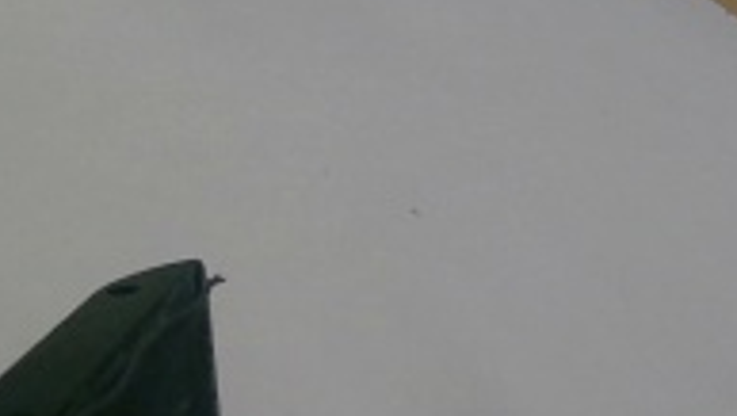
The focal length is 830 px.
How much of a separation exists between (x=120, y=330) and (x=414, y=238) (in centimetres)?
15.8

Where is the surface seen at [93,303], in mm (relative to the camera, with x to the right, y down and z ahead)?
(-28, 10, 88)

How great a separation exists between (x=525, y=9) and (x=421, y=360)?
219mm

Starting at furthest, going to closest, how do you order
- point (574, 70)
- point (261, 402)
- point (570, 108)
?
point (574, 70)
point (570, 108)
point (261, 402)

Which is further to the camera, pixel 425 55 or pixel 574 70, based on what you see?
pixel 574 70

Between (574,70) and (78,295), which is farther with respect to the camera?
(574,70)

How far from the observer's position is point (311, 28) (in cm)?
30.5

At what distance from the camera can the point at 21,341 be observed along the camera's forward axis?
0.18 meters

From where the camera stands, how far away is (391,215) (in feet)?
0.79

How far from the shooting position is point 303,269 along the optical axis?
0.21 meters

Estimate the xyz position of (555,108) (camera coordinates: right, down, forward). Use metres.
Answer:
(0.071, -0.037, 0.310)

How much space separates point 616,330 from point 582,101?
0.400ft

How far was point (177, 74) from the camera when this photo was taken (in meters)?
0.26

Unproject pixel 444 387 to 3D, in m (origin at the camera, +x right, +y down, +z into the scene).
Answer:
(0.019, 0.043, 0.197)

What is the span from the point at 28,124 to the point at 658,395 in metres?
0.18

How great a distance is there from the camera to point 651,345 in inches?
8.87

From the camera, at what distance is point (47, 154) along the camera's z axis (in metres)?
0.22

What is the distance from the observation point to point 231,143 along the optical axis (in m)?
0.25

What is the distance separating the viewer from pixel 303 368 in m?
0.19

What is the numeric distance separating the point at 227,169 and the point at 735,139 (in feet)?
0.70

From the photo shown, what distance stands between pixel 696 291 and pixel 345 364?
0.396ft

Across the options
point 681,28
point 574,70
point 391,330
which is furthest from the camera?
point 681,28

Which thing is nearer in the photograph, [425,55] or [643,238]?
[643,238]
